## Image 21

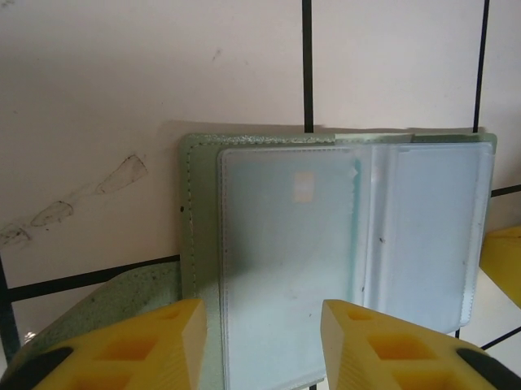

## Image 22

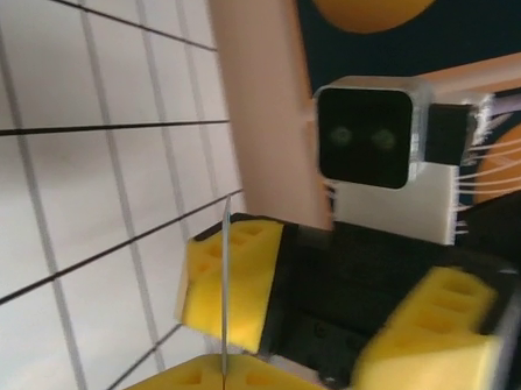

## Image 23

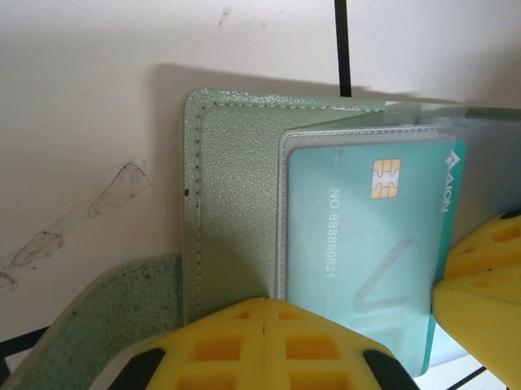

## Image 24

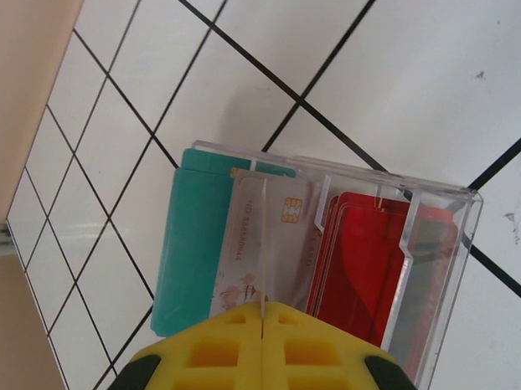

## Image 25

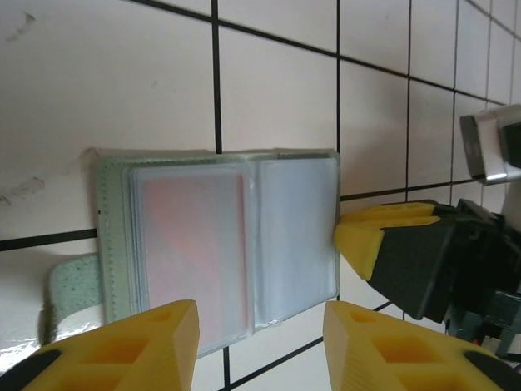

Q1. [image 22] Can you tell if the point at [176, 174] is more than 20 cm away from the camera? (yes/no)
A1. yes

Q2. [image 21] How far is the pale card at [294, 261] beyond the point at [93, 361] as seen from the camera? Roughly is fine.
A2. 6 cm

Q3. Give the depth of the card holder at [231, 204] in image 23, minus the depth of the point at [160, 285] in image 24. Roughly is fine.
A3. -8 cm

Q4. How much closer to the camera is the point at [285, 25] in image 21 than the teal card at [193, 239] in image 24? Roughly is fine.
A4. 4 cm

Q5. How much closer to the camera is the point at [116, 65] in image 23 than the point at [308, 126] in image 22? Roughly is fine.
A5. 61 cm

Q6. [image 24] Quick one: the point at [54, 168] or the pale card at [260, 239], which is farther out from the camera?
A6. the point at [54, 168]

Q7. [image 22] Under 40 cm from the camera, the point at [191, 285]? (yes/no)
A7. yes

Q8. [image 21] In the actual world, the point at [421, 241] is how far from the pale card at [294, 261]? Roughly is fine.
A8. 7 cm

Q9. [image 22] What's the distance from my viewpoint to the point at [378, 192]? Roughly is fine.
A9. 20 cm

